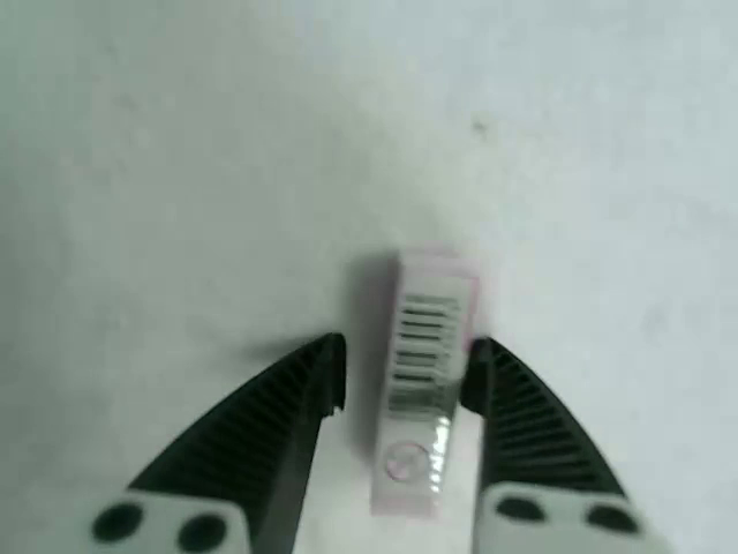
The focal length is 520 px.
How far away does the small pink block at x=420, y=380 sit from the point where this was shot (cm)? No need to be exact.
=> 13 cm
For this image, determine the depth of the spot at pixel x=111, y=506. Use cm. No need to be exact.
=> 8 cm
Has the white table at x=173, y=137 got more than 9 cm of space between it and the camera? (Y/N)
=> Y
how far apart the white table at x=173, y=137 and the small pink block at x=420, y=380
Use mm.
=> 80 mm
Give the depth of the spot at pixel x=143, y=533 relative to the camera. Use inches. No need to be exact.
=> 3 in
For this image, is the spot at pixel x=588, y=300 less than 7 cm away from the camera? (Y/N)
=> N
